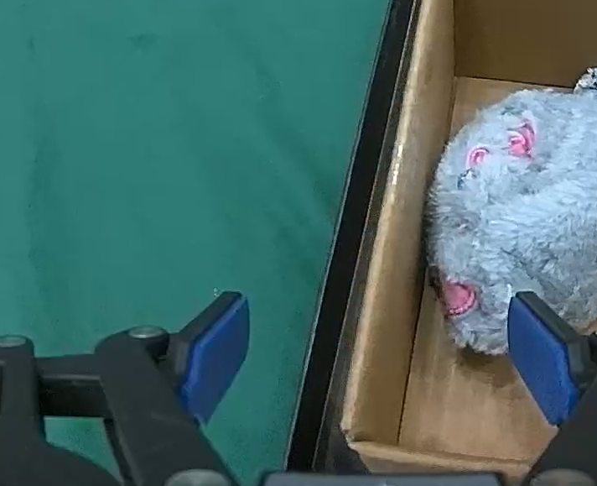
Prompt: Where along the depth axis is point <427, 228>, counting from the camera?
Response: Point <427, 228> sits about 20.8 centimetres away.

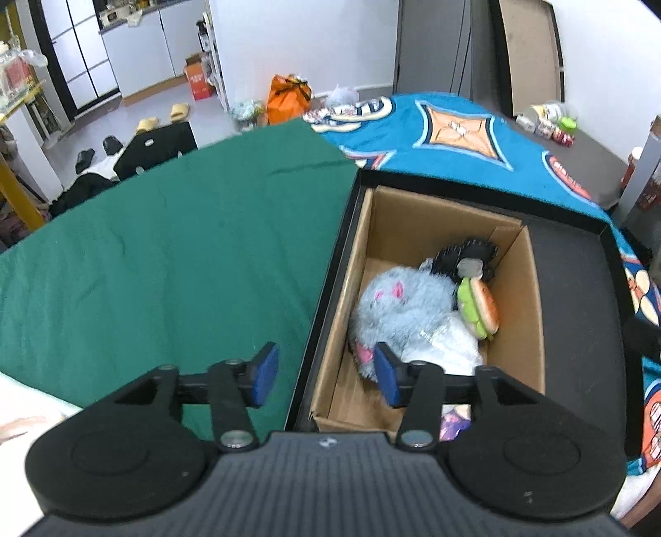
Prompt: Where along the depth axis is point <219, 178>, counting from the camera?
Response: Point <219, 178> sits about 46.0 centimetres away.

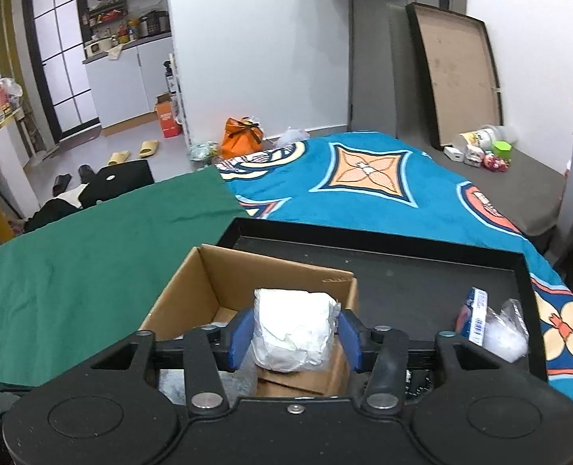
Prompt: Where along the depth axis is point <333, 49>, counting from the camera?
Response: Point <333, 49> sits about 141.6 centimetres away.

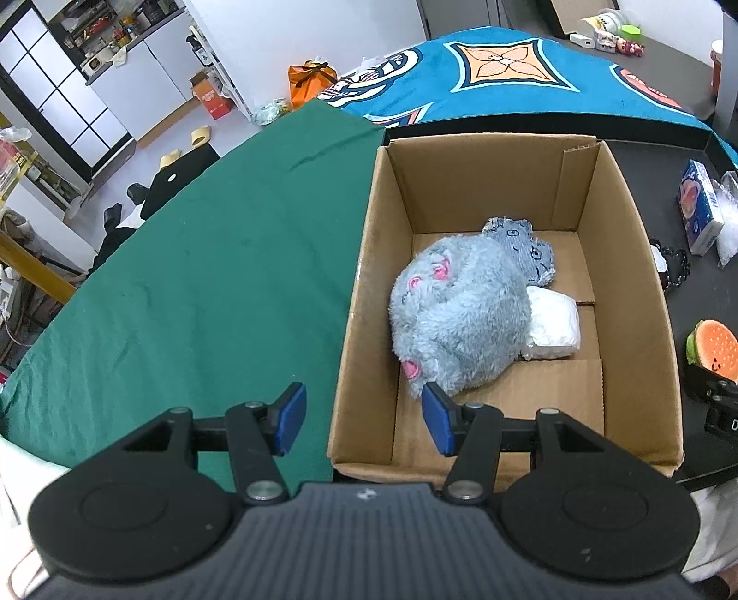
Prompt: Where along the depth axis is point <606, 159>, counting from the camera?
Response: Point <606, 159> sits about 16.1 centimetres away.

